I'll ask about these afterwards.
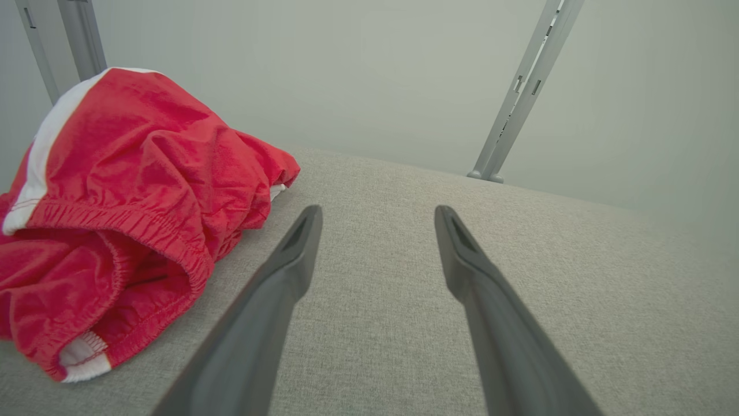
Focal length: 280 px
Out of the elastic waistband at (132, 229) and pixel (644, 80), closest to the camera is the elastic waistband at (132, 229).
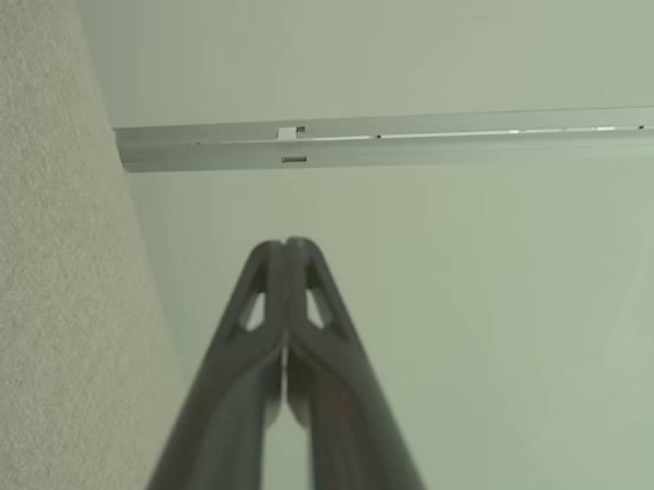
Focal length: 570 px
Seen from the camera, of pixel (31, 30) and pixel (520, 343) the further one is pixel (520, 343).
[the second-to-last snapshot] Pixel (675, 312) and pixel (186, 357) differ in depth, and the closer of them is pixel (186, 357).
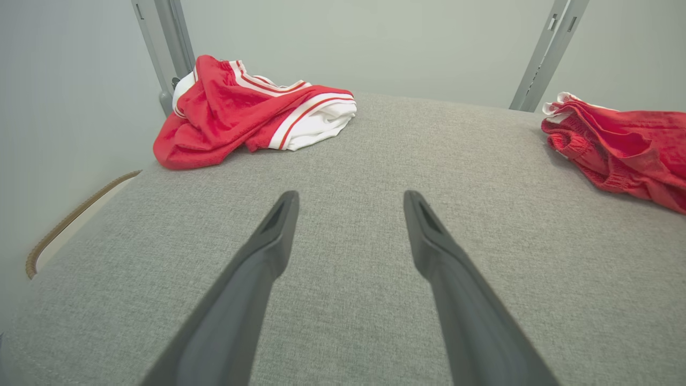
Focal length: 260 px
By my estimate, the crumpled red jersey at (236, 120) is 30.2 centimetres from the camera.
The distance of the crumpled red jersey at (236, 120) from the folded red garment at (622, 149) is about 41.7 centimetres.
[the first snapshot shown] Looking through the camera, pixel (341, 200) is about 32.7 centimetres away.
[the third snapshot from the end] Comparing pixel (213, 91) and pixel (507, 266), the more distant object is pixel (213, 91).
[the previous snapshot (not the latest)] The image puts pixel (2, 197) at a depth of 23.3 centimetres.
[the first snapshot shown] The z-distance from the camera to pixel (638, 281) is 30.8 centimetres.
